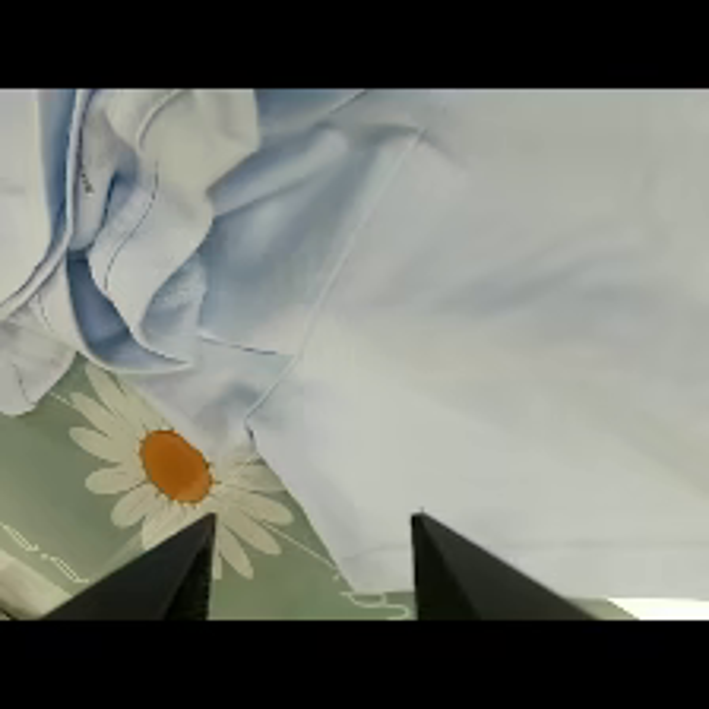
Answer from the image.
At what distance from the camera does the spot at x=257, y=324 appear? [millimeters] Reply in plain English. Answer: The spot at x=257, y=324 has a depth from the camera of 274 millimeters.
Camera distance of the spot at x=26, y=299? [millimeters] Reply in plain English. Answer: From where the picture was taken, the spot at x=26, y=299 is about 270 millimeters away.
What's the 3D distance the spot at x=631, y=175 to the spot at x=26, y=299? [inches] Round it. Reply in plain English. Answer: Going straight from the spot at x=631, y=175 to the spot at x=26, y=299 covers 8 inches.
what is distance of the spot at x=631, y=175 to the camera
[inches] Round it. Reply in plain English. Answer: Seen from the camera, the spot at x=631, y=175 lies at a depth of 8 inches.
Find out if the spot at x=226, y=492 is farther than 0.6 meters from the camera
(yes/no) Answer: no
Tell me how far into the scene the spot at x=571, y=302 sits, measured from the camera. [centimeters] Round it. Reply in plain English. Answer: Along the camera's viewing axis, the spot at x=571, y=302 is 23 centimeters out.
